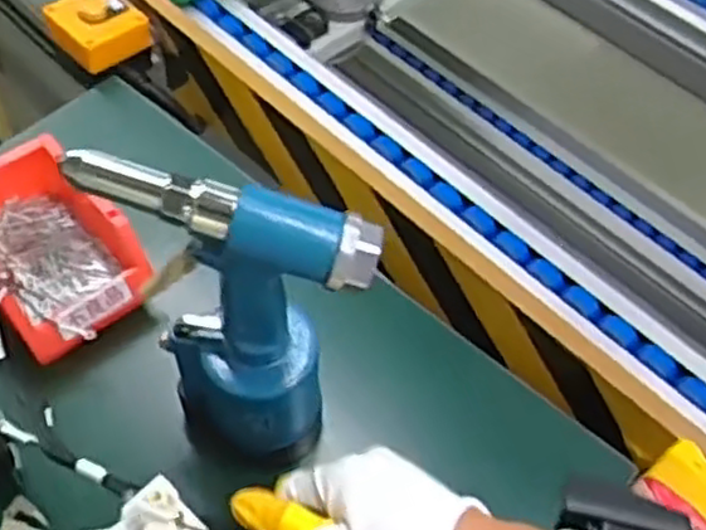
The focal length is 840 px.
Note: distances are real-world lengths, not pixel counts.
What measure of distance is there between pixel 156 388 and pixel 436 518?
0.322 meters

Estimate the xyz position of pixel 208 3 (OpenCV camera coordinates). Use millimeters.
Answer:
(-161, -294, 937)

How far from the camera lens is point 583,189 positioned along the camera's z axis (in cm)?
139.3

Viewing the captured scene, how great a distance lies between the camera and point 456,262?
71.8 cm

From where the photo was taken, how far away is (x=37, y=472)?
0.592m

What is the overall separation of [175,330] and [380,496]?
0.594 feet

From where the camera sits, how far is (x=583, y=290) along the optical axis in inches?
28.57

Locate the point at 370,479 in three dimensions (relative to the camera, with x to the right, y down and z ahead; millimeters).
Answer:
(10, 117, 465)

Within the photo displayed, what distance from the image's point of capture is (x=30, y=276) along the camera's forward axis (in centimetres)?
67.3

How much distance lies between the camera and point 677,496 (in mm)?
582

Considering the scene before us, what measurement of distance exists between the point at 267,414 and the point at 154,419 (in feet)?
0.612

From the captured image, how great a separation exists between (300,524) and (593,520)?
167 millimetres

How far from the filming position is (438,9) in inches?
77.72

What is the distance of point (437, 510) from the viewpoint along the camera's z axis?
0.472m

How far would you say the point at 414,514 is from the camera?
18.33 inches

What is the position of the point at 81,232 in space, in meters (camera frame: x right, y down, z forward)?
(-0.226, -0.028, 0.705)

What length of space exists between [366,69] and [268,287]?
116.6 cm
